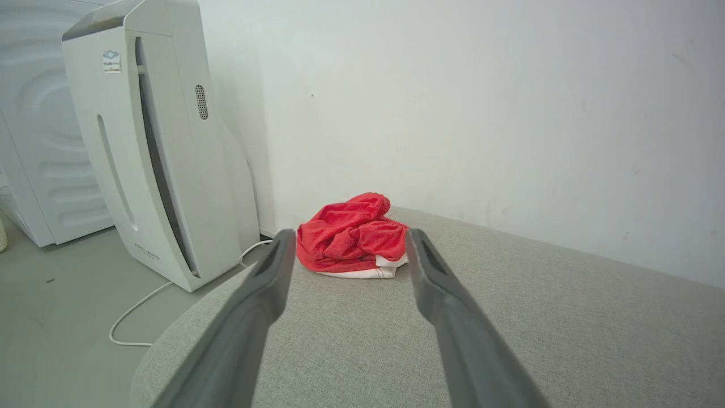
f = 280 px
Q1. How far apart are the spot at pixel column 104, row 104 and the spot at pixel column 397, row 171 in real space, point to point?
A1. 787 mm

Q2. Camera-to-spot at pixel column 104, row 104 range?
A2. 694 mm

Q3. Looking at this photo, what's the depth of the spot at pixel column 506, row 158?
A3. 622 mm

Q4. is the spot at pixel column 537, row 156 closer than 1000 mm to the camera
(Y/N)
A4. Y

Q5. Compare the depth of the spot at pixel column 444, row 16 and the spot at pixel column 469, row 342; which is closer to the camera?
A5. the spot at pixel column 469, row 342

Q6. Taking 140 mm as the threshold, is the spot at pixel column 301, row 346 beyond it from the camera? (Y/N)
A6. Y

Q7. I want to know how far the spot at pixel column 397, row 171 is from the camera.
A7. 771 mm

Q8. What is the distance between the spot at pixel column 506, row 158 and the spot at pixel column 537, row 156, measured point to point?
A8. 61 mm

